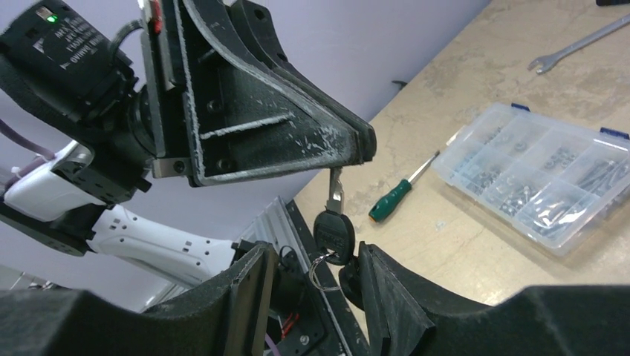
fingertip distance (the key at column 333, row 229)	13 millimeters
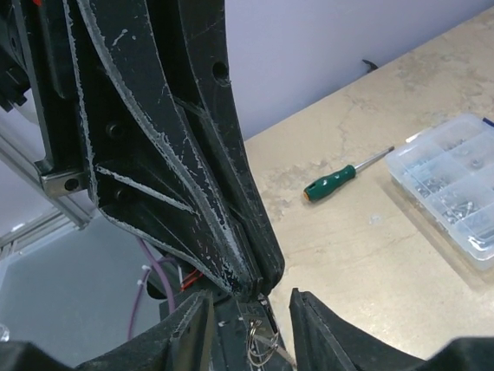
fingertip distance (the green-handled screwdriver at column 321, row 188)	443 millimeters
